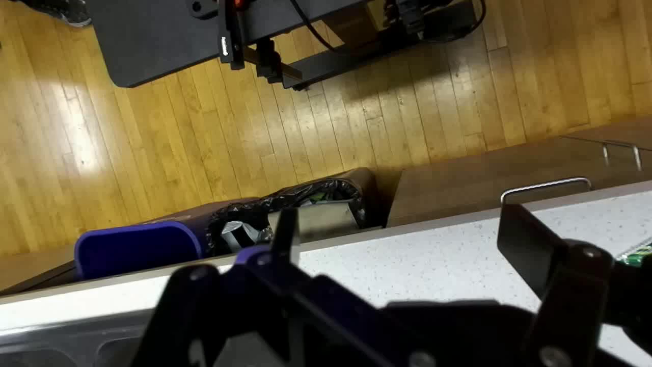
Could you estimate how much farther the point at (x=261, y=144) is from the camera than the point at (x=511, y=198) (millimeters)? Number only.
523
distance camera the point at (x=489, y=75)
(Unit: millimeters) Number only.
863
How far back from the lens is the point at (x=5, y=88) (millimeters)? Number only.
1184
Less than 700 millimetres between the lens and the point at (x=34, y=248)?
no
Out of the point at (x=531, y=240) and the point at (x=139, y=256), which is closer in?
point at (x=531, y=240)
